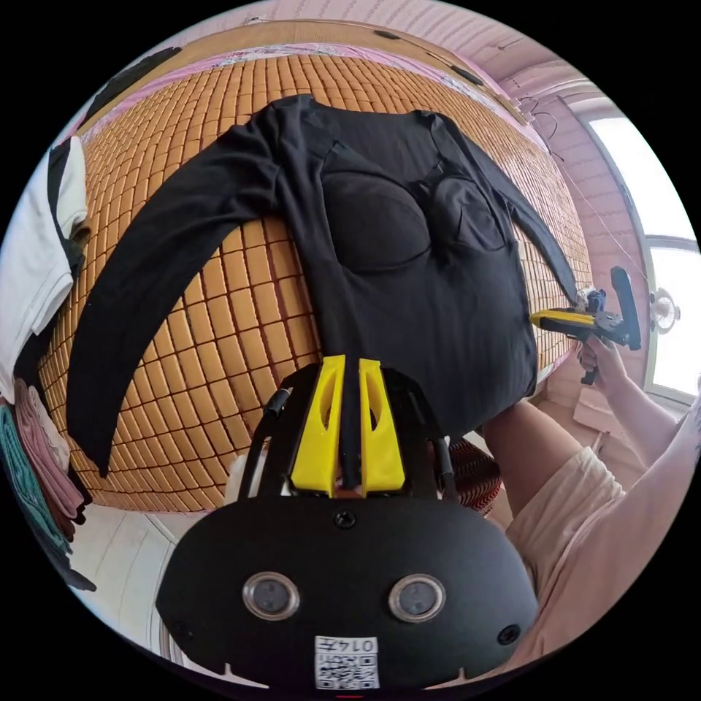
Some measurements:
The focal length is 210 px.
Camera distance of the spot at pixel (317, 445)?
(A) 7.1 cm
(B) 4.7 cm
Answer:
(A) 7.1 cm
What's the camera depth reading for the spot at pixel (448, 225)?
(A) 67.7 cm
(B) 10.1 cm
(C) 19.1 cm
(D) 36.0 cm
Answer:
(C) 19.1 cm
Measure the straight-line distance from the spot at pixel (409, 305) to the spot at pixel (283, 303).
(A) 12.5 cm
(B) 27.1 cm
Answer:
(A) 12.5 cm
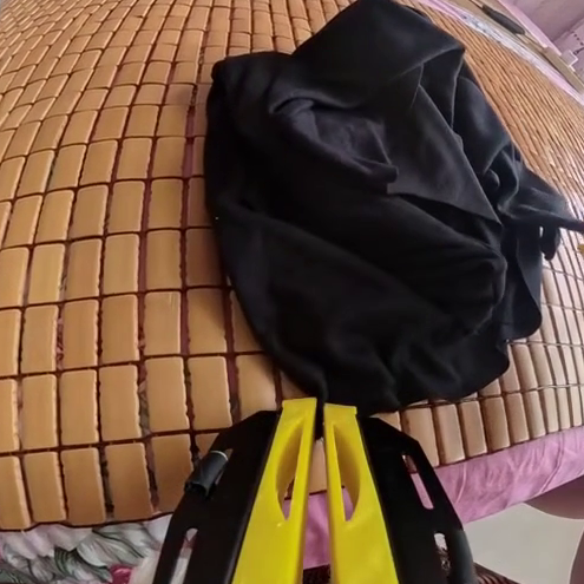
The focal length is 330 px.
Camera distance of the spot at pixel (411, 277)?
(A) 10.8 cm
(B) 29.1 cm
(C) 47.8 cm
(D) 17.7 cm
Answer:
(D) 17.7 cm
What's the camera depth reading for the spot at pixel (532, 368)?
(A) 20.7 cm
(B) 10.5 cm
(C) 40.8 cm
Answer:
(A) 20.7 cm
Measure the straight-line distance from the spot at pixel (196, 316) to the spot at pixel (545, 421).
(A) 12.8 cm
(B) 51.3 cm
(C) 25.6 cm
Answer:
(C) 25.6 cm
